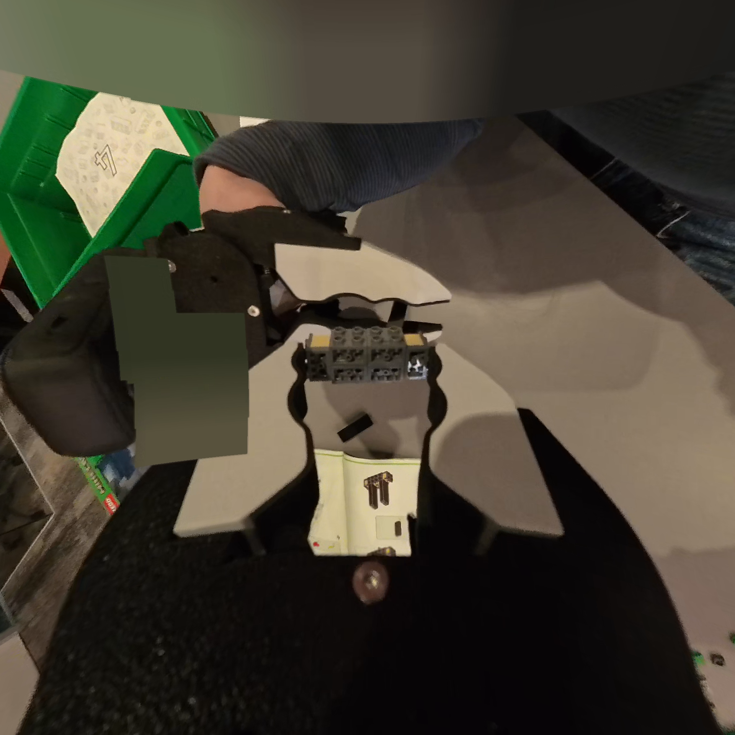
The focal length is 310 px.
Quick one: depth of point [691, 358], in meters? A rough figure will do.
0.27 m.
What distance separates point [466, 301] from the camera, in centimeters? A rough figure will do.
34 cm.
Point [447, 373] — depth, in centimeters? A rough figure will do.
11 cm.
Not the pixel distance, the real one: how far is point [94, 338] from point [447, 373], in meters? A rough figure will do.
0.11 m.
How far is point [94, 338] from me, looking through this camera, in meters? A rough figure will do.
0.09 m.
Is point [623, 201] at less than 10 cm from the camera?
No.
